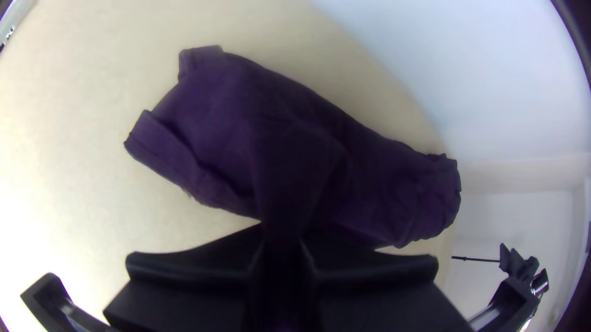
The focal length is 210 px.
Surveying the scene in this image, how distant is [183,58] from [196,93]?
1.41 inches

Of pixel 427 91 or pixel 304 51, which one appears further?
pixel 427 91

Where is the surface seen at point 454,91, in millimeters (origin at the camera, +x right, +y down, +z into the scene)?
(482, -218, 409)

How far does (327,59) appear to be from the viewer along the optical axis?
0.221 m

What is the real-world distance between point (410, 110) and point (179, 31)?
0.402 meters

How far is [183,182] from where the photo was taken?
0.128 metres

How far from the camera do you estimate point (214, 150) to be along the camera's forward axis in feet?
0.436

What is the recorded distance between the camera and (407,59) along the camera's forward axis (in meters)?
0.382

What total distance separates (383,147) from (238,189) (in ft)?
0.632

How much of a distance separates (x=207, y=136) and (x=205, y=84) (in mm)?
40

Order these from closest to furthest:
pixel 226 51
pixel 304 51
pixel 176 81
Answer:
pixel 176 81 → pixel 226 51 → pixel 304 51

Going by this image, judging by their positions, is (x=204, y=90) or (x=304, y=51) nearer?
(x=204, y=90)

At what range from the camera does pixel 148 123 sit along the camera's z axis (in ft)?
0.387

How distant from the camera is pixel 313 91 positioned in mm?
201

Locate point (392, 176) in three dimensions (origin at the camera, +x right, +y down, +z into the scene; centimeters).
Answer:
(14.6, 0.9, 25.1)

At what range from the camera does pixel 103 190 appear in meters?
0.102

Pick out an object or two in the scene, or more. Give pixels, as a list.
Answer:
- t-shirt (289, 154)

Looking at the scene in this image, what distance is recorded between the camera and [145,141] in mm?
118
